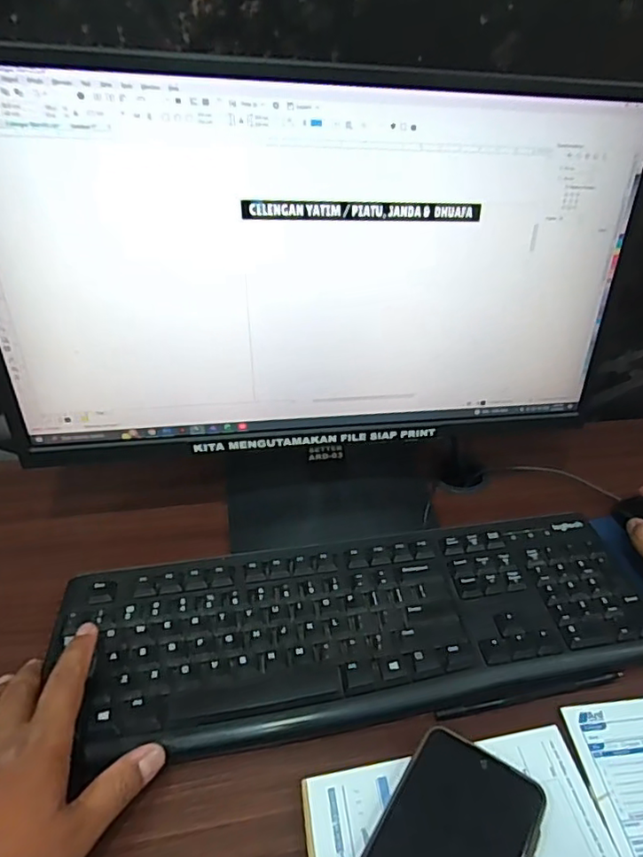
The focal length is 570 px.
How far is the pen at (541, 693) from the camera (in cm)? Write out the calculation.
Edges: (435, 716), (623, 675)
Real span parallel to the image plane ≈ 13.4 cm
Apparent span = √((623 - 435)² + (716 - 675)²) = 192 px
Distance from the camera = focal length × real span / apparent span = 570 × 13.4 / 192 = 39.8 cm
